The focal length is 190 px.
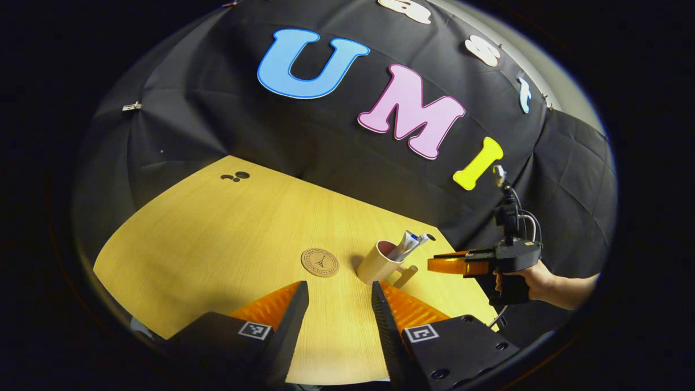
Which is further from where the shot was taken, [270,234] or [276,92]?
[276,92]

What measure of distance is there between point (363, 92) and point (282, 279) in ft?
2.088

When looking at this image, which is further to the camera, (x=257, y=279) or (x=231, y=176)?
(x=231, y=176)

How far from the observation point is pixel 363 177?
28.57 inches

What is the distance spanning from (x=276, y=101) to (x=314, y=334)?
0.715 m

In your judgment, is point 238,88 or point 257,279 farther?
point 238,88

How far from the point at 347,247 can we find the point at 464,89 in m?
0.793

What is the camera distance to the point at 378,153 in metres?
0.662

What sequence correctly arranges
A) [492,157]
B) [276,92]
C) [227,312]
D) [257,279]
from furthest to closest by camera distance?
[492,157] > [276,92] > [257,279] > [227,312]

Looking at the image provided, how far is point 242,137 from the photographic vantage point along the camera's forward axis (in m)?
0.591

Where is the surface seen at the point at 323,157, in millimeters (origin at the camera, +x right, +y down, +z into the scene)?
(-91, -163, 672)

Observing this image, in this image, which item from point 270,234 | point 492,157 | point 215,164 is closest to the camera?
point 270,234

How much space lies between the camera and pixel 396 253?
341 millimetres

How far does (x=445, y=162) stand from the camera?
0.682 meters

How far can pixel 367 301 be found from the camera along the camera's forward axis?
0.316 meters

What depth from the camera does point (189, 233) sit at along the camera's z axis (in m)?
0.254

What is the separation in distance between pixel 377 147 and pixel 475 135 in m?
0.441

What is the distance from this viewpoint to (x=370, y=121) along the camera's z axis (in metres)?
0.588

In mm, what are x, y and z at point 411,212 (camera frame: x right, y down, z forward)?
(308, 89, 835)

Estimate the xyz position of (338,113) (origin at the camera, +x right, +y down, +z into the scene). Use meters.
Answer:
(-0.029, -0.319, 0.566)

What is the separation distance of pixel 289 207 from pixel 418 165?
0.522 metres

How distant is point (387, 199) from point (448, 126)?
1.450 ft

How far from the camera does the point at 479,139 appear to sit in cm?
61.3
